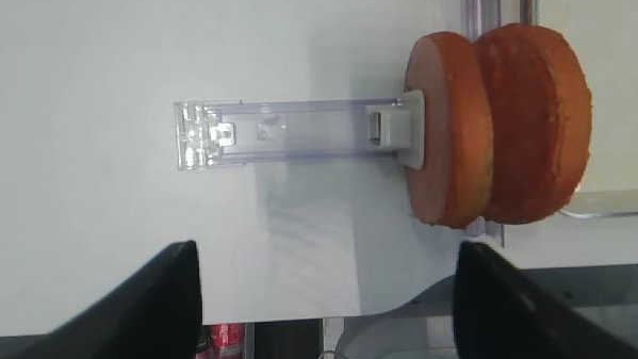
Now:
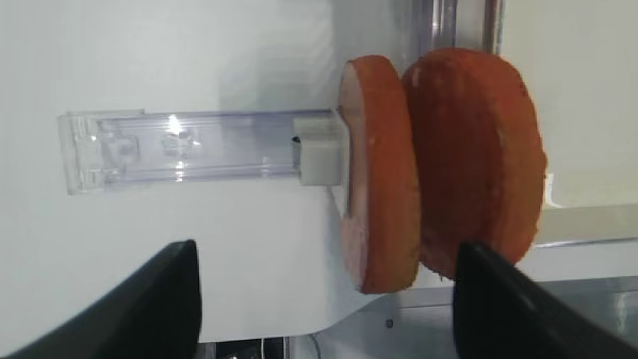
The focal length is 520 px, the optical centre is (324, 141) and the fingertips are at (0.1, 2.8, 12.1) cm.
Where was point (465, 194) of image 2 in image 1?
[524, 134]
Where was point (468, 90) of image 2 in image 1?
[520, 47]
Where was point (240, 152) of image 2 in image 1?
[320, 137]
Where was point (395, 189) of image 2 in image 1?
[473, 112]
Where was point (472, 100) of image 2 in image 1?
[524, 53]
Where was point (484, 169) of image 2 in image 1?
[540, 105]
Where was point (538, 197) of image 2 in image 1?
[588, 124]
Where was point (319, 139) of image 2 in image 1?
[394, 109]
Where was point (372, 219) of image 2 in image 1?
[453, 139]
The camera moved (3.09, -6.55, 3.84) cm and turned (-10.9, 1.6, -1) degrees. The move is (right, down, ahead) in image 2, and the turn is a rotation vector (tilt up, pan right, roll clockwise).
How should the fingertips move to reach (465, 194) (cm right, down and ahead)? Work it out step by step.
Match in image 1: (524, 134)
Lens distortion: small
Corrected for the turn = (524, 134) rotated by (10.9, -1.6, 1) degrees = (512, 38)
Parallax in y = 38 - 194 = -156 px
Pixels from centre = 38 - 141 = -103 px
Depth = (focal length * move down - pixels from centre * move ahead) / parallax = (520 * (-6.55) - (-103) * 3.84) / (-156) = (-3406 - (-395.52)) / (-156) = -3010.48 / (-156) = 19.3 cm
Right of the camera = (x - centre x) * depth / focal length = (465 - 324) * 19.3 / 520 = 5.2 cm
Down from the camera = (y - centre y) * depth / focal length = (194 - 141) * 19.3 / 520 = 2.0 cm
Offset = (right, down, depth) - fingertips = (5.2, 2.0, 19.3) - (0.1, 2.8, 12.1) = (5.1, -0.8, 7.2) cm
Is that point where the fingertips would close? no
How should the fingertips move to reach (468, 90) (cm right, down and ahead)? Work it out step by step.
Match in image 1: (520, 47)
Lens distortion: small
Corrected for the turn = (520, 47) rotated by (10.9, -1.6, 1) degrees = (516, -55)
Parallax in y = -55 - 90 = -145 px
Pixels from centre = -55 - 141 = -196 px
Depth = (focal length * move down - pixels from centre * move ahead) / parallax = (520 * (-6.55) - (-196) * 3.84) / (-145) = (-3406 - (-752.64)) / (-145) = -2653.36 / (-145) = 18.3 cm
Right of the camera = (x - centre x) * depth / focal length = (468 - 324) * 18.3 / 520 = 5.1 cm
Down from the camera = (y - centre y) * depth / focal length = (90 - 141) * 18.3 / 520 = -1.8 cm
Offset = (right, down, depth) - fingertips = (5.1, -1.8, 18.3) - (0.1, 2.8, 12.1) = (5.0, -4.6, 6.2) cm
Is that point where the fingertips would close? no
